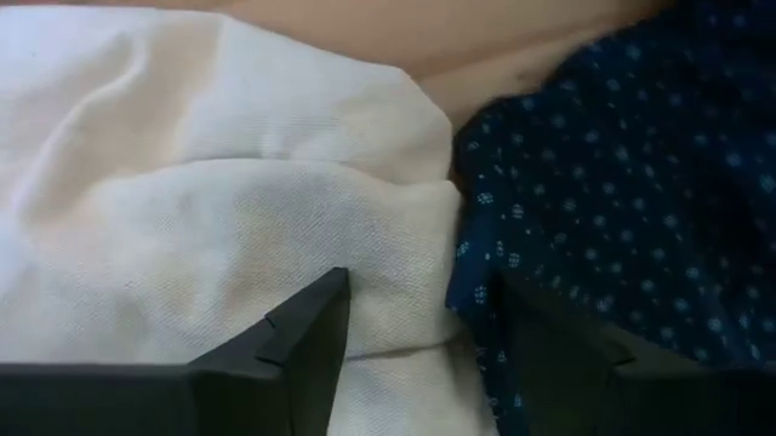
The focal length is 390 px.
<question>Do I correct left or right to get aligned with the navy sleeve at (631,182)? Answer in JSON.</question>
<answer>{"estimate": "right"}</answer>
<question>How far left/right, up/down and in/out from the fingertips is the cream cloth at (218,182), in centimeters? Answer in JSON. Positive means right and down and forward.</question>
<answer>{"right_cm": -5.9, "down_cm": -2.8, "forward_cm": 1.0}</answer>
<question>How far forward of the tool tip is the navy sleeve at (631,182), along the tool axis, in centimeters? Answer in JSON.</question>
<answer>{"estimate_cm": 4.4}</answer>
